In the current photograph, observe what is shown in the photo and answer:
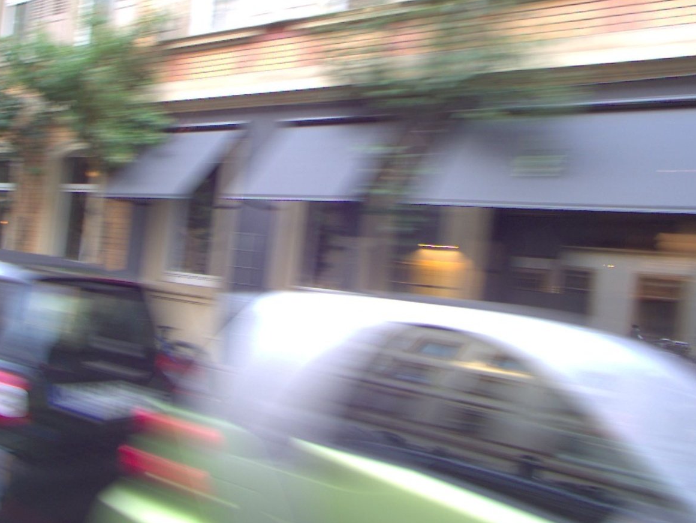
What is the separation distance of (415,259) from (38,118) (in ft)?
23.1

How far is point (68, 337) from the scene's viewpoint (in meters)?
2.91

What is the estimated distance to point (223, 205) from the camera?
25.6ft

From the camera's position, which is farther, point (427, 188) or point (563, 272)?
point (563, 272)

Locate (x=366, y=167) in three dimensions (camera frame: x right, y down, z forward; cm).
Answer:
(18, -93, 620)

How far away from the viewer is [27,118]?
305 inches

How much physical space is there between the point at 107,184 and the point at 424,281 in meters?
5.27

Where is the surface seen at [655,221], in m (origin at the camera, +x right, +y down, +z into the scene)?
(2.63, -0.32, 5.34)

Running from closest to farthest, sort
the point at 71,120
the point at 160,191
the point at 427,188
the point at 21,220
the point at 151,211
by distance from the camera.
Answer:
1. the point at 427,188
2. the point at 160,191
3. the point at 71,120
4. the point at 151,211
5. the point at 21,220

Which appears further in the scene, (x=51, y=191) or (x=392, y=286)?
(x=51, y=191)

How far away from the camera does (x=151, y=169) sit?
7.68 meters

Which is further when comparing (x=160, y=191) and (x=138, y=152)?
(x=138, y=152)

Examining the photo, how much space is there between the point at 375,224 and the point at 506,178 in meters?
1.73

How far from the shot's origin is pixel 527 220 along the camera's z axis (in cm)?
668

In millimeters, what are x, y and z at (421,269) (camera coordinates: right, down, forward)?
(777, 92, 6372)

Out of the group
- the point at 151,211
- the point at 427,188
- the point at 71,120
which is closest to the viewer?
the point at 427,188

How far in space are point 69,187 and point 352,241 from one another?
521 centimetres

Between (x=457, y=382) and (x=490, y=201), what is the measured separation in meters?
2.99

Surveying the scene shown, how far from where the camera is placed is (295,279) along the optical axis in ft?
24.1

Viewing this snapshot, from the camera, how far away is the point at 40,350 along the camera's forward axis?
267cm

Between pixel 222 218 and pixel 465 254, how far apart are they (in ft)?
10.7

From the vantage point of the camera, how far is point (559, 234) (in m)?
6.53

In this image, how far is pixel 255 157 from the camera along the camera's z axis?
24.9 ft
